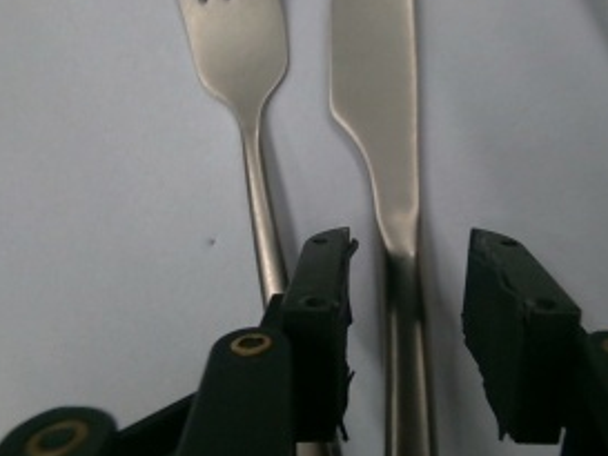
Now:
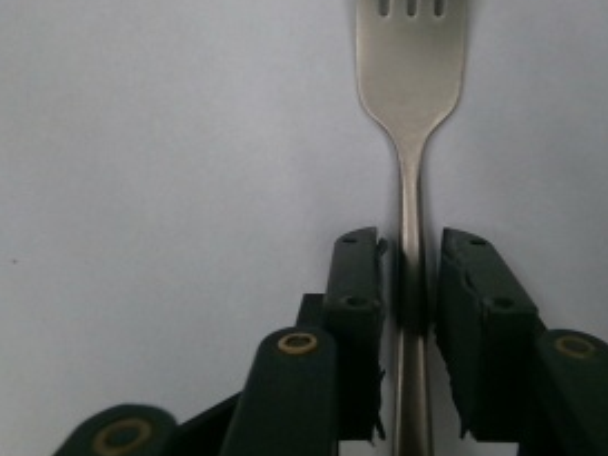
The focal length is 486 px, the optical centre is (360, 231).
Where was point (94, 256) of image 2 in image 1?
out of view
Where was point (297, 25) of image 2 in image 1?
[137, 11]
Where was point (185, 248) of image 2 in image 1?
[55, 219]
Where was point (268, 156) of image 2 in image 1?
[122, 130]
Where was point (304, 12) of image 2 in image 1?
out of view
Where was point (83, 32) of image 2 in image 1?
out of view
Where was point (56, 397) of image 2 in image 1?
out of view
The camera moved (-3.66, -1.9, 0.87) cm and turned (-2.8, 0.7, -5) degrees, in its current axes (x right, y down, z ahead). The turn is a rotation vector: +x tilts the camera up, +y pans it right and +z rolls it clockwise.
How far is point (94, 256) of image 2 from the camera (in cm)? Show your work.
Match in image 1: out of view, so can't triangulate
Depth ≈ 10.8 cm
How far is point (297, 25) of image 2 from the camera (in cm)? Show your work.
Match in image 1: (137, 11)
Lens distortion: small
Without the rotation = (137, 11) rotated by (2.8, -0.7, 5) degrees = (146, -39)
Shift in x = 146 − 297 = -151 px
Pixels from centre = 146 − 360 = -214 px
Depth = (focal length × move right − pixels from centre × move ahead) ÷ shift = (486 × (-3.66) − (-214) × 0.87) ÷ (-151) = (-1778.76 − (-186.18)) ÷ (-151) = -1592.58 ÷ (-151) = 10.5 cm
